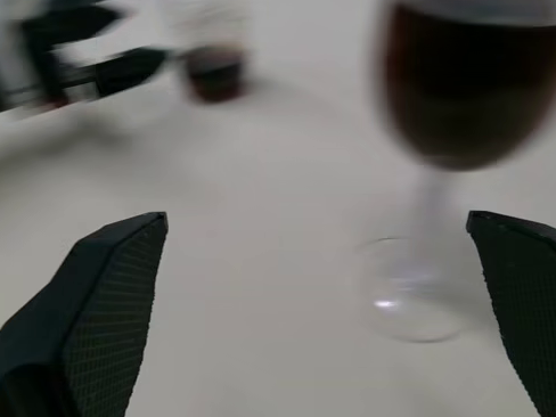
I'd like to know the distance between the surface at 78,127 and the surface at 194,17. In inches, please. Leave out the unit. Answer: 5.2
Relative to the camera, is the surface at 194,17 nearer than the surface at 123,305? Answer: nope
For this image, is the camera closer to the surface at 406,277 or not, when compared with the surface at 521,254? Answer: nope
